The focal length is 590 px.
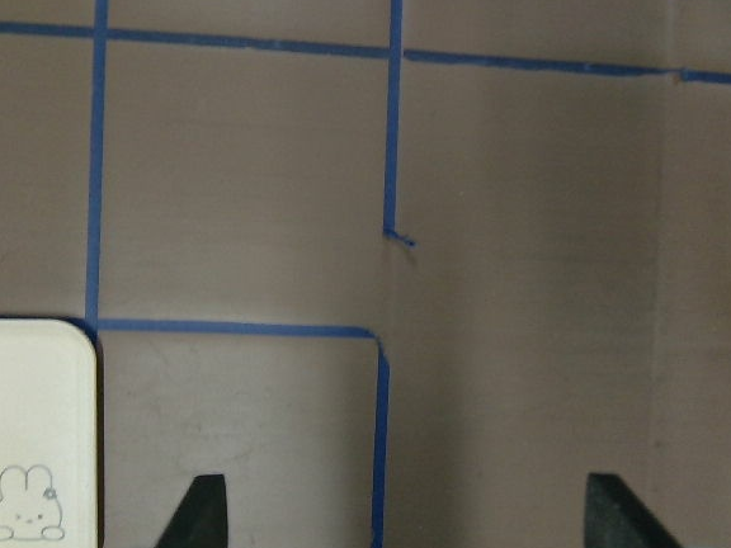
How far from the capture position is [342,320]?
0.498 meters

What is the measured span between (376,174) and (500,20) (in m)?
0.170

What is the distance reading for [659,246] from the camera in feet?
1.700

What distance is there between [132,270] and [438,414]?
11.15 inches

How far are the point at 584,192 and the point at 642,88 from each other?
0.106 metres

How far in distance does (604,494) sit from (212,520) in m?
0.089

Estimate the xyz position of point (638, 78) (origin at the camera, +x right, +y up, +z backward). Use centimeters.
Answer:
(23.9, 17.2, -51.5)

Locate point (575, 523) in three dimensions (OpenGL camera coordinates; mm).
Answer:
(185, -220, -517)

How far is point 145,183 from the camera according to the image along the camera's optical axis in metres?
0.484

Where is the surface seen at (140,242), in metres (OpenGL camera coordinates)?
(-0.185, 0.026, -0.484)

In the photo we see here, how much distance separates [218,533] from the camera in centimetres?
13.7

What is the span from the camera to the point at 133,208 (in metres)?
0.483

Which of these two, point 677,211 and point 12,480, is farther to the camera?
point 677,211

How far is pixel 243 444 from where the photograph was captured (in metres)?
0.494

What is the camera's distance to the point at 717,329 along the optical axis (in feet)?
1.720

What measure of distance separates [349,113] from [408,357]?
0.696 feet

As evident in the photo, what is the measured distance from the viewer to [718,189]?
0.522m

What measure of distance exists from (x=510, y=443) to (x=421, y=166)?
251 mm

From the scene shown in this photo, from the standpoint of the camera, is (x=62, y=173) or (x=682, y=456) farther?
(x=682, y=456)

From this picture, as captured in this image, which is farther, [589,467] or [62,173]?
[589,467]

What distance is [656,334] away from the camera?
51.9cm
